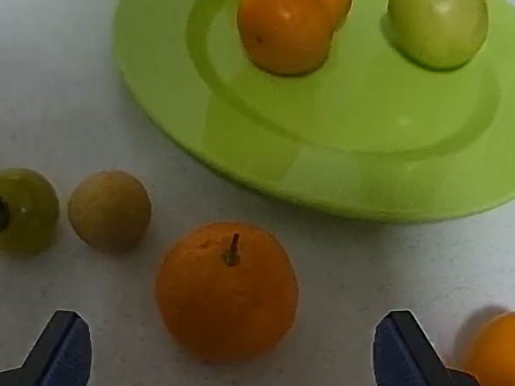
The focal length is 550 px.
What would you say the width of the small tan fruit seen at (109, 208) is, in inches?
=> 1.1 in.
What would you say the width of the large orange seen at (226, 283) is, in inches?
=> 1.5 in.
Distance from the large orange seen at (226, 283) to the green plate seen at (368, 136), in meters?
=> 0.107 m.
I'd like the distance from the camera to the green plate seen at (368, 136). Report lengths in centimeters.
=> 22.0 cm.
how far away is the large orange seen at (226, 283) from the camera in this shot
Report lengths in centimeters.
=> 14.2 cm.
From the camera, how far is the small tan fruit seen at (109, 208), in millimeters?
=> 170 mm.
